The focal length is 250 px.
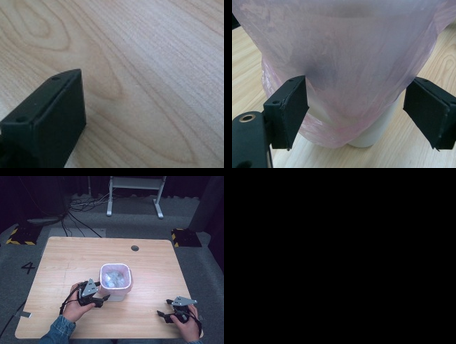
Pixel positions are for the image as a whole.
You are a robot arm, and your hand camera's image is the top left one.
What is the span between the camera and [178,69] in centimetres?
11.0

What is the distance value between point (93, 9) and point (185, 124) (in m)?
0.075

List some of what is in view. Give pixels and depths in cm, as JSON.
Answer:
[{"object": "light wooden table", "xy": [191, 15], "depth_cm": 12.1}]

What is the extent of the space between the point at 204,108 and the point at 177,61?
0.025 m

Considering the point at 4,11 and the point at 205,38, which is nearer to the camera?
the point at 205,38

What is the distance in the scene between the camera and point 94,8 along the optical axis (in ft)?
0.434

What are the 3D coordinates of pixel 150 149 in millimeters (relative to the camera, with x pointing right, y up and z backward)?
(15, -25, -98)

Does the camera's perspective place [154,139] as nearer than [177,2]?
Yes

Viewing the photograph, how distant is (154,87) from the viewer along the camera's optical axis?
0.354 feet

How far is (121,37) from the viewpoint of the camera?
12.2 centimetres

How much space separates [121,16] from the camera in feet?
0.417

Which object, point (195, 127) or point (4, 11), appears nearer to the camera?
point (195, 127)

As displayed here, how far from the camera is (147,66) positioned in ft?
0.371

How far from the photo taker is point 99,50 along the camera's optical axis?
0.396 ft

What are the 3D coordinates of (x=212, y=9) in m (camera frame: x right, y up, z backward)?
(0.052, 0.038, -0.120)

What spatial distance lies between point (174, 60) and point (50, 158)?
68mm

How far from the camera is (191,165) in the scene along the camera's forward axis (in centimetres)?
9.2

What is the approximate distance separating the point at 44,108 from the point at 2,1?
9.9 cm
